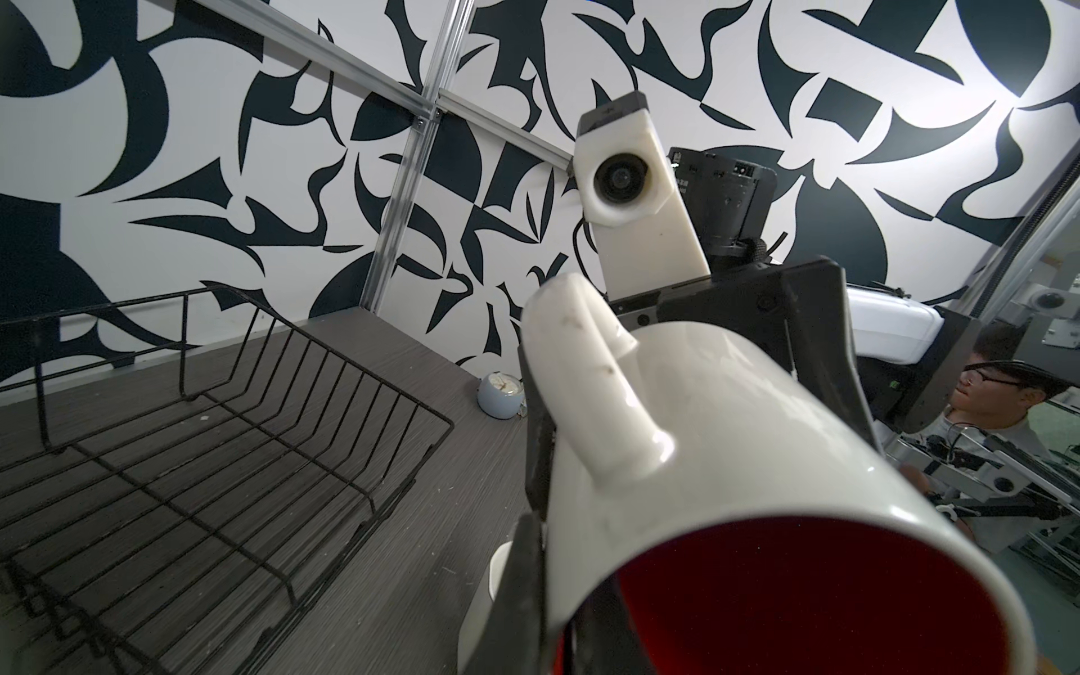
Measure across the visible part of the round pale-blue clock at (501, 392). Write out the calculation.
Physical size ~ 8.2 cm
Opposite edges: (494, 418), (507, 374)
Size in the image = sqrt((507 - 494)**2 + (418 - 374)**2) = 46 px
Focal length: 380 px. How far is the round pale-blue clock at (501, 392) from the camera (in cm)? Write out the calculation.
Depth = focal length * physical size / size in the image = 380 * 8.2 / 46 = 67.7 cm
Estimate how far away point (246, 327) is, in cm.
61.6
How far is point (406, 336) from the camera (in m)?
0.81
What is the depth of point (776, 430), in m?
0.06
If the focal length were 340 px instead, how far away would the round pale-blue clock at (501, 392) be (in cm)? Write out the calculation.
Depth = focal length * physical size / size in the image = 340 * 8.2 / 46 = 60.6 cm
